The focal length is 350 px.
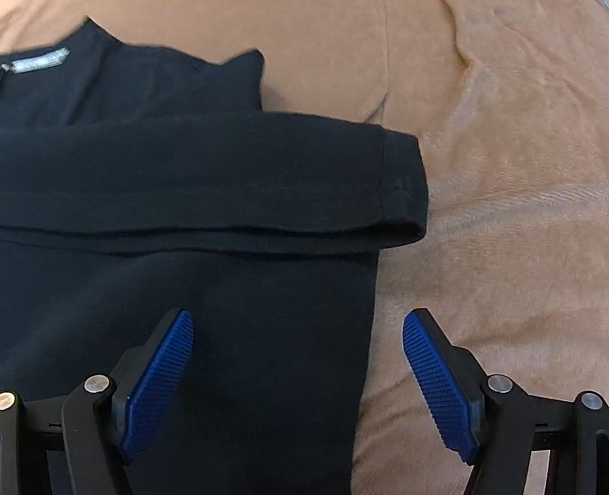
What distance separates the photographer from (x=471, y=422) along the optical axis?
6.8 centimetres

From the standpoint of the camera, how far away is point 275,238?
14.9 cm

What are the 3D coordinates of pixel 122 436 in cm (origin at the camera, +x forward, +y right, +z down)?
(6.3, -3.8, 4.1)

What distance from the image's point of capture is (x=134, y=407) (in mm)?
71

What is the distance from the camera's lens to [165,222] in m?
0.150

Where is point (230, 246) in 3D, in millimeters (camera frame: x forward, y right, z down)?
(149, -31, 0)

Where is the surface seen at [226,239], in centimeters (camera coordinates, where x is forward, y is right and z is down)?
(14.9, -3.2, -0.3)

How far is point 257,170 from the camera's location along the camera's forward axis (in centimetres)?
15.5

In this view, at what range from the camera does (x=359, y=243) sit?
148 mm

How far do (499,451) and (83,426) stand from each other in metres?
0.085

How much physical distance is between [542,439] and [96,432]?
3.89 inches

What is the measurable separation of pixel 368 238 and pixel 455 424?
0.088m

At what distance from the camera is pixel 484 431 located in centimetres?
6.6

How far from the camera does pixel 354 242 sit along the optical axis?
0.485 ft

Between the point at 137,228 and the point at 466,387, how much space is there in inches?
5.59

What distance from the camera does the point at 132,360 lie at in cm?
8.7
